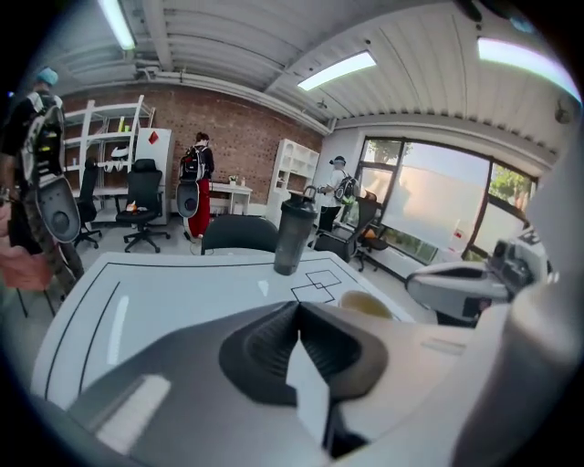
the bowl depth:
27.9 centimeters
the bottle - width:
8.1 centimeters
the bottle range from camera:
32.8 centimeters
